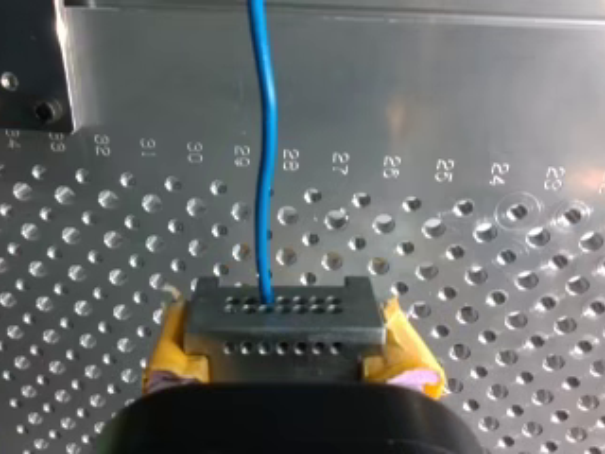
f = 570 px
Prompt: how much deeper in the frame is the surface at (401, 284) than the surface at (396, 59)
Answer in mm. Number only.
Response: 42

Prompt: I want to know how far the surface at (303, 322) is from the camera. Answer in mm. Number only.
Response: 119

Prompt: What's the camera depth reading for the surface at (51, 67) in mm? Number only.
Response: 219

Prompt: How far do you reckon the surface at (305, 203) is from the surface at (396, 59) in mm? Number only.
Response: 66

